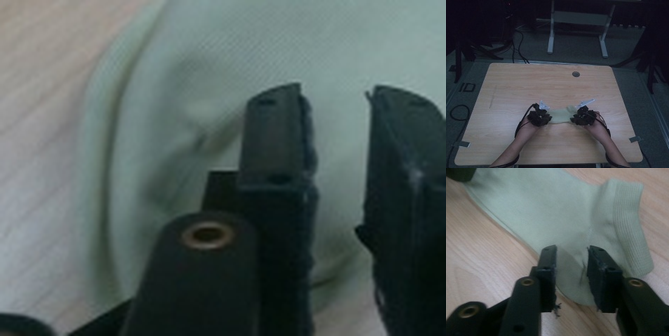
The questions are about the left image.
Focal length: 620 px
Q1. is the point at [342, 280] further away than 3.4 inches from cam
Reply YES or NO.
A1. YES

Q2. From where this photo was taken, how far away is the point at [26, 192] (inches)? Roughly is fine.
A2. It's 5 inches away.

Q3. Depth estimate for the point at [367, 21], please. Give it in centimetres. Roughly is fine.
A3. Maybe 13 centimetres.

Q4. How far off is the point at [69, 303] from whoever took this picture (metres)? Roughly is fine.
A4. 0.12 metres, roughly.

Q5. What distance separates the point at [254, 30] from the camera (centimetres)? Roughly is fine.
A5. 13 centimetres or so.

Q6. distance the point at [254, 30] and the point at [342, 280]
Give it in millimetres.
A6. I'd say 53 millimetres.

